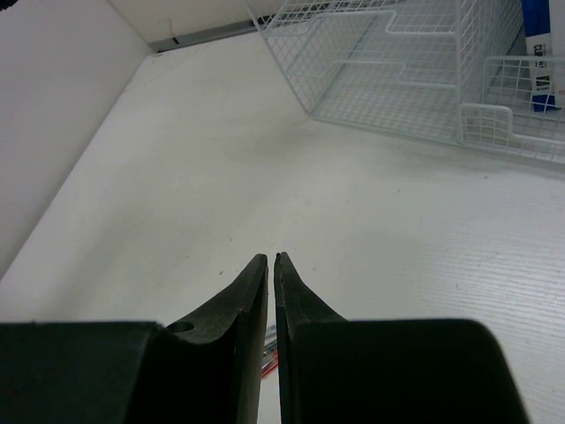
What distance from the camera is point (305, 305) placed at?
90mm

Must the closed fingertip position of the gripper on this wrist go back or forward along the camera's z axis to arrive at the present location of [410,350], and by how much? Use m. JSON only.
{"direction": "back", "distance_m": 0.117}

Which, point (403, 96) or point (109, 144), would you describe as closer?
point (403, 96)

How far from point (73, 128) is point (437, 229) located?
80.2 cm

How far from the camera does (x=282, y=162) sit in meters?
0.50

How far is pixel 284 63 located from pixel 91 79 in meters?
0.49

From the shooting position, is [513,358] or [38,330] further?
[513,358]

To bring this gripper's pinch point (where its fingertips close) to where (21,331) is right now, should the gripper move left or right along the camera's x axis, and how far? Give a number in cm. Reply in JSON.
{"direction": "left", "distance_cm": 2.1}

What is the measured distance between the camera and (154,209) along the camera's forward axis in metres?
0.58

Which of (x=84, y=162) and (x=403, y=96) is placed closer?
(x=403, y=96)

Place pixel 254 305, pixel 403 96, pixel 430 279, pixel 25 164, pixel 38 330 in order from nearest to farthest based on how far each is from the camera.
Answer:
pixel 38 330 → pixel 254 305 → pixel 430 279 → pixel 403 96 → pixel 25 164

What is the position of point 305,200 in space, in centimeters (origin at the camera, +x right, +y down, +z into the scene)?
(2.7, -1.7, 44.4)

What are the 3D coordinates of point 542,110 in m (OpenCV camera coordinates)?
(0.269, -0.108, 0.359)

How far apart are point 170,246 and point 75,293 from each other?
197 millimetres

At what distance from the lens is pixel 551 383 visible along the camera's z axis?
0.842 ft

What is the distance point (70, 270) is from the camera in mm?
600

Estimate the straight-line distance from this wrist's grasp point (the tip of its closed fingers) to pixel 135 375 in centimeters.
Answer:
11.8

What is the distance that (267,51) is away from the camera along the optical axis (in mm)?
660

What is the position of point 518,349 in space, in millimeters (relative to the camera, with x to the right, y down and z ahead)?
(187, 107, 275)

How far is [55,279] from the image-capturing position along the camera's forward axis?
1.992ft

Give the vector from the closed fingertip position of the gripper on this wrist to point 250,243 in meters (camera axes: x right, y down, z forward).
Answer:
(-0.038, 0.018, 0.302)

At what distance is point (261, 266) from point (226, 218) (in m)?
0.37

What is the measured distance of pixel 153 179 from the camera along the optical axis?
0.62 meters

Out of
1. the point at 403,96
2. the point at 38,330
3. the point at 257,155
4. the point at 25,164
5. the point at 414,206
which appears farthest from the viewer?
the point at 25,164

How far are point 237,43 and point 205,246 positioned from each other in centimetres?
47.0

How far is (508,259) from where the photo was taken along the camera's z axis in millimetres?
310

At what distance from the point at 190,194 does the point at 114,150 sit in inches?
11.84
